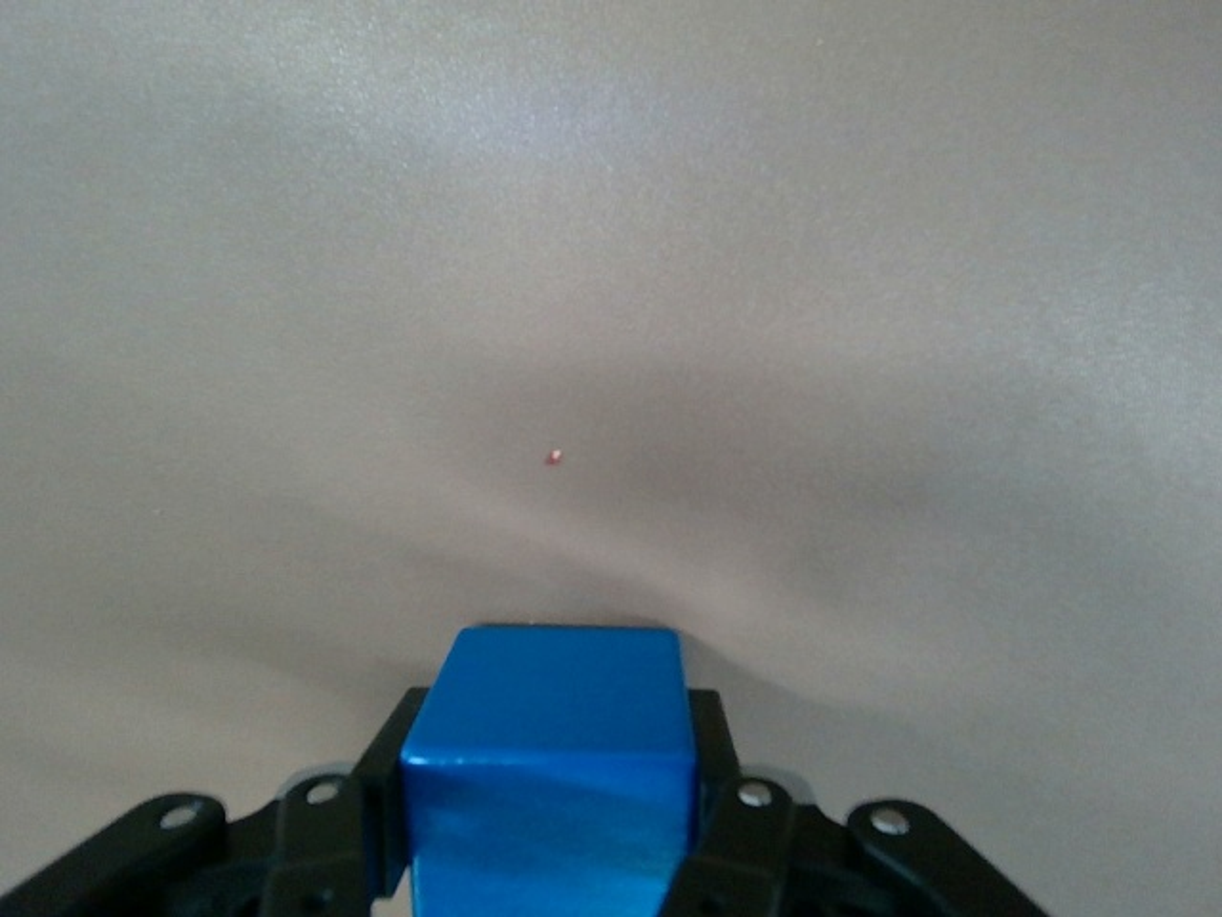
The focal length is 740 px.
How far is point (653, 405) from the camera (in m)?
0.16
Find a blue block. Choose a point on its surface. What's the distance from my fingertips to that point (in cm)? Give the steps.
Where the fingertips would meet: pixel (567, 730), depth ~ 16.4 cm
Blue block: pixel (548, 749), depth ~ 12.4 cm
Forward = object depth - fingertip depth = 12.4 - 16.4 = -4.0 cm
Right of the fingertips ~ 0.0 cm
Down from the fingertips ~ -1.1 cm
Total distance = sqrt(forward**2 + right**2 + down**2) = sqrt((-4.0)**2 + 0.0**2 + (-1.1)**2) = 4.1 cm
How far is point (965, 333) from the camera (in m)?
0.15
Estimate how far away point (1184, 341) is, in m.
0.15
